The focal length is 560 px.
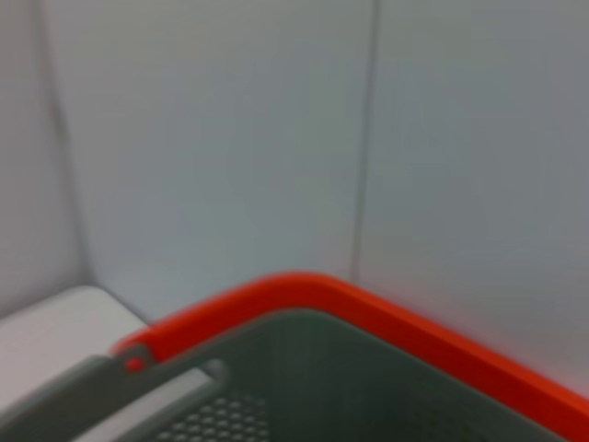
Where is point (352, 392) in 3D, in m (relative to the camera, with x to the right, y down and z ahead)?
(0.035, 0.113, 0.376)

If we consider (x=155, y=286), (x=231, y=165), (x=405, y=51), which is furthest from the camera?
(x=155, y=286)

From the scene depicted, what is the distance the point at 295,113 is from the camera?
1.203 feet

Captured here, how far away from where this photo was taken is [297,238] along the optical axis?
1.339 feet

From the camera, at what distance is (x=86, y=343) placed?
59.8 cm

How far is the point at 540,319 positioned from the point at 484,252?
44 millimetres

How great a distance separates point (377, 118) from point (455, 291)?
11.0 centimetres

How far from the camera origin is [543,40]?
0.248 m

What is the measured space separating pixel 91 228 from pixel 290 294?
36.6cm

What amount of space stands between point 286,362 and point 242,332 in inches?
1.85

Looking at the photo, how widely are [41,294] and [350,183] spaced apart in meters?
0.478

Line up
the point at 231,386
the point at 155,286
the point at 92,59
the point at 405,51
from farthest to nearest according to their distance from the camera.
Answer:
1. the point at 155,286
2. the point at 92,59
3. the point at 231,386
4. the point at 405,51

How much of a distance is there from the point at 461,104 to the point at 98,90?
1.190 feet

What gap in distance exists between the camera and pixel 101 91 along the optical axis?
0.518 m

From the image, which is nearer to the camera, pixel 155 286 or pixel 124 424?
pixel 124 424

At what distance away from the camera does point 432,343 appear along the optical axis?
1.052 ft

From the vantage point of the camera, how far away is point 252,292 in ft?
1.167

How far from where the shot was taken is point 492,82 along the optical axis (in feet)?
0.885

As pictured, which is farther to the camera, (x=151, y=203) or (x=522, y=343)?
(x=151, y=203)

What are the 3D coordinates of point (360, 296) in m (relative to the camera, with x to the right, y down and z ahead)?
(0.038, 0.045, 0.348)

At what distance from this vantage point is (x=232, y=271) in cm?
48.0

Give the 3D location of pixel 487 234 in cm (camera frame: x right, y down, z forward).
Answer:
(10.0, 0.6, 29.9)

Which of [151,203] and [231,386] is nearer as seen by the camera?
[231,386]
